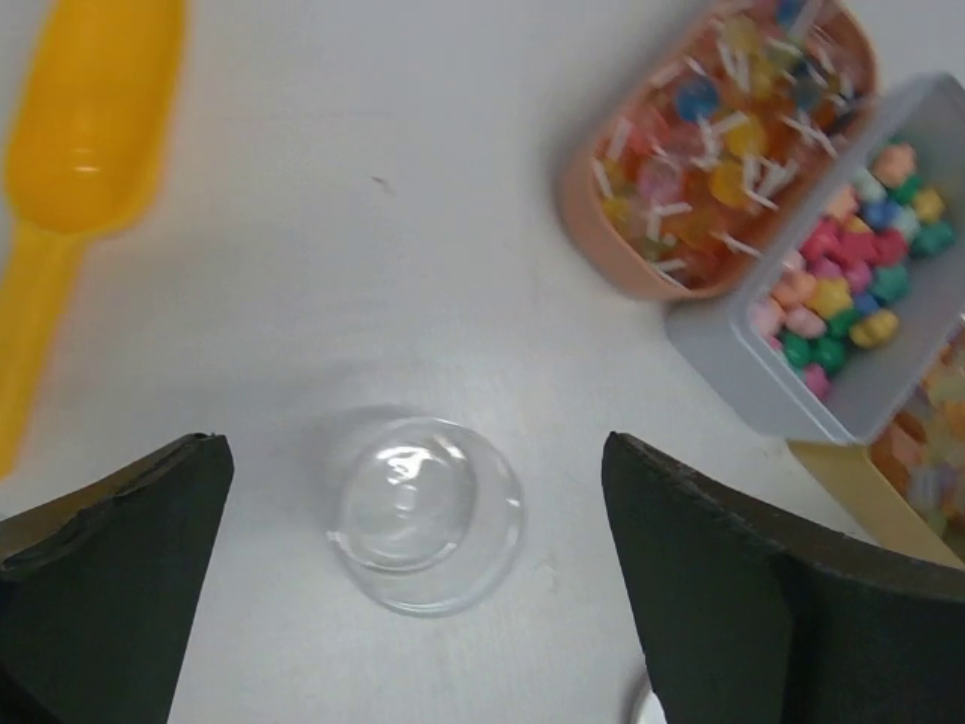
The Euclidean distance from the gripper fingertips to the scoop handle at (42, 267) is 194 mm.
Compared with the jaws, the yellow-orange scoop at (82, 162) is off to the left.
Along where the gripper points, the separation between its tips and the yellow-orange scoop at (82, 162) is 158 mm.
